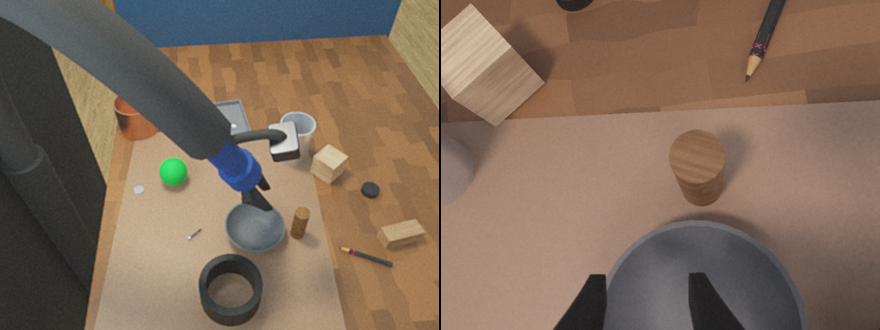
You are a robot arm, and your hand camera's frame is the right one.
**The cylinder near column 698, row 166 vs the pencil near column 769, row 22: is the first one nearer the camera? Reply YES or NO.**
YES

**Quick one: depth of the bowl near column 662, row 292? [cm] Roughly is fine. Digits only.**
22

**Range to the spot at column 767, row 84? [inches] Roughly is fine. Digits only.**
10

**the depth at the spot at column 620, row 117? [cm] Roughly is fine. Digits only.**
26

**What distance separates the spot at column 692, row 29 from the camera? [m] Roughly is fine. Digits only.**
0.27

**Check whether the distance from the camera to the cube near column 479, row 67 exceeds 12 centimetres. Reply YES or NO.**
YES

